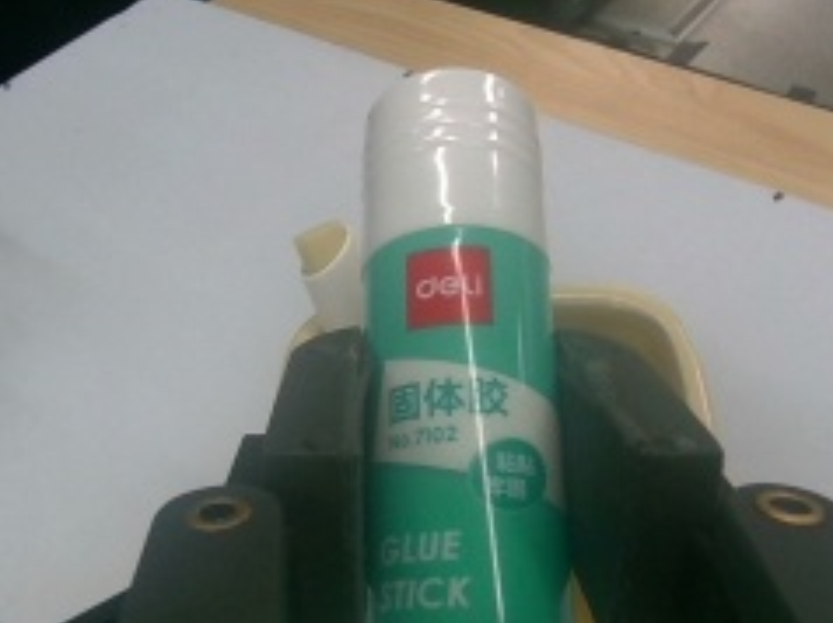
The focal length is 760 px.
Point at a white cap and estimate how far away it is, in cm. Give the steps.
Location: (453, 127)
Edges: (365, 162), (539, 154)
Span in the image = sqrt((539 - 365)^2 + (162 - 154)^2) = 174 px
Actual span ≈ 2.7 cm
Distance = focal length * actual span / span in the image = 760 * 2.7 / 174 = 11.8 cm
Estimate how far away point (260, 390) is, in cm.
29.2
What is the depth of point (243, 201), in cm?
35.9
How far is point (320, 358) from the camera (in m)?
0.097
